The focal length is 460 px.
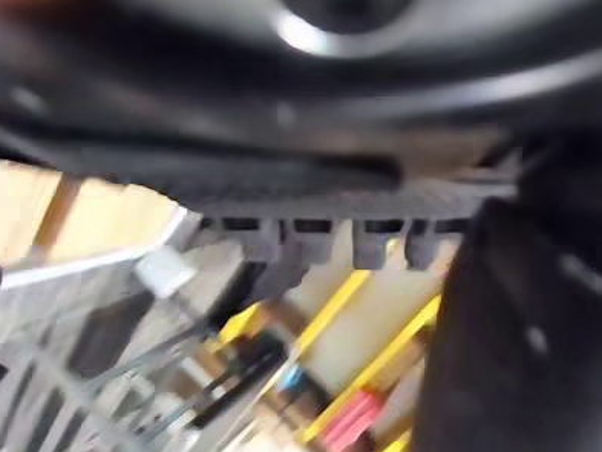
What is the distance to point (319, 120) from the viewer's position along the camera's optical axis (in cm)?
5.2

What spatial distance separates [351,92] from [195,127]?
0.73 inches

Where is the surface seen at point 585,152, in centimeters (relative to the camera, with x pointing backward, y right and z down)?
(-4.9, 3.1, -0.8)

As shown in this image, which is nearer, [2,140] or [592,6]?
[592,6]

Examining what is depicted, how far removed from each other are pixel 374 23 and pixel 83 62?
30 mm

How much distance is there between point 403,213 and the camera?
0.266 feet

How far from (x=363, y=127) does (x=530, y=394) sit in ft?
0.11

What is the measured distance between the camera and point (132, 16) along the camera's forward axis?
4.9 cm

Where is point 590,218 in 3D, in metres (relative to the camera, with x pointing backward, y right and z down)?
(-0.046, 0.030, -0.001)

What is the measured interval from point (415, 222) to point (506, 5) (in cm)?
5.8

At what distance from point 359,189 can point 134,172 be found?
0.03 metres

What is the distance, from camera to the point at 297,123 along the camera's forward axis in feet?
0.17

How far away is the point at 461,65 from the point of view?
0.05m

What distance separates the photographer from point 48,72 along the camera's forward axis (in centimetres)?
5.4

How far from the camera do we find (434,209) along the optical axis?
7.5 cm

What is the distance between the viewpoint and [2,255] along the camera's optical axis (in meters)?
0.44

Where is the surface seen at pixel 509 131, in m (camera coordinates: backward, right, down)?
(-0.050, 0.023, -0.010)

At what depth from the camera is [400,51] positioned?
46 mm

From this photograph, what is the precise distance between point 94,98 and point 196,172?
0.01 m
